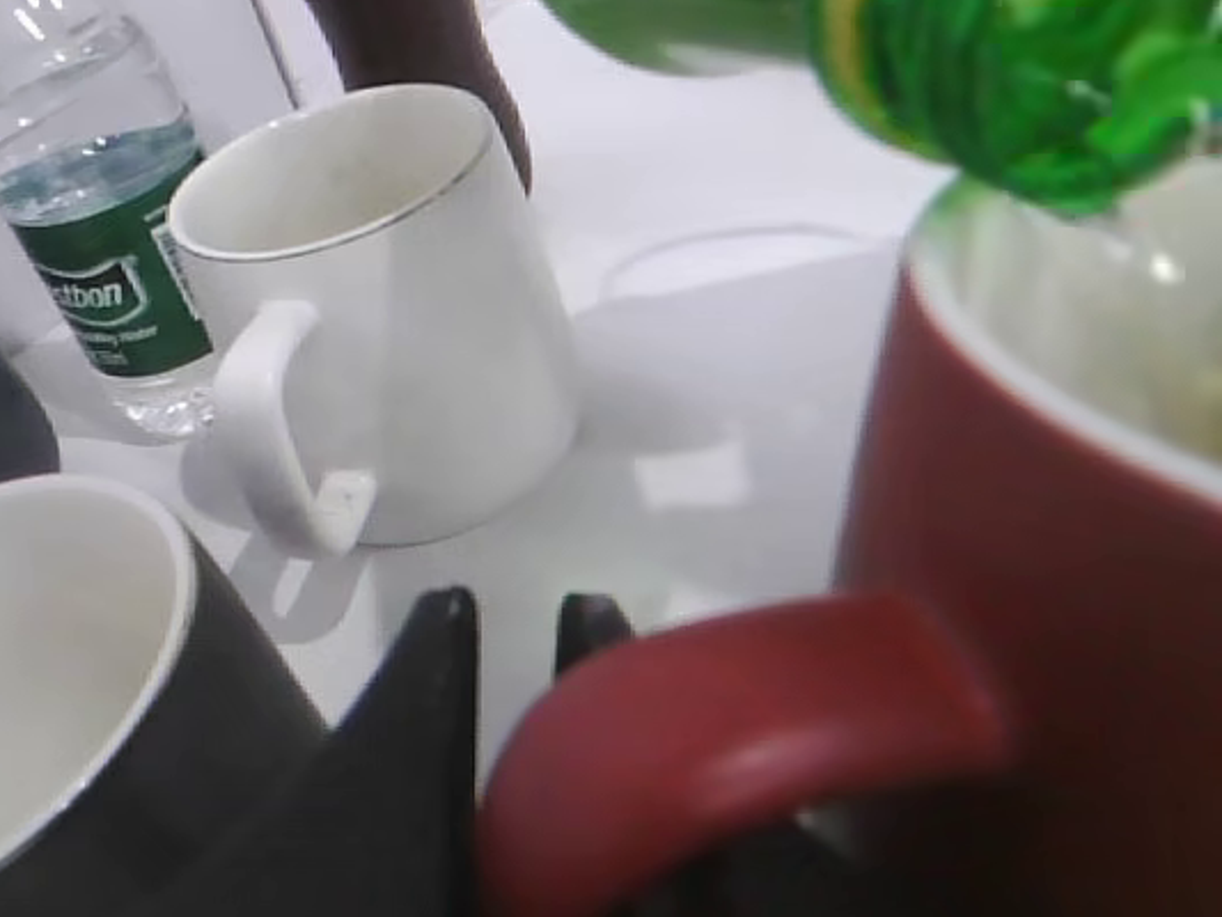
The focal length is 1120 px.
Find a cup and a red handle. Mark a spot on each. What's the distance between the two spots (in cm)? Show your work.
Cup: at (367, 271), depth ~ 23.8 cm
Red handle: at (700, 732), depth ~ 6.9 cm
Difference across the image ~ 5.8 cm
Depth difference = 23.8 - 6.9 = 16.9 cm
Distance = sqrt(difference across the image**2 + depth difference**2) = sqrt(5.8**2 + 16.9**2) = 17.9 cm
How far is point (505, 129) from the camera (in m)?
0.39
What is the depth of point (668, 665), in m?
0.07
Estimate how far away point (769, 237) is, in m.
0.35
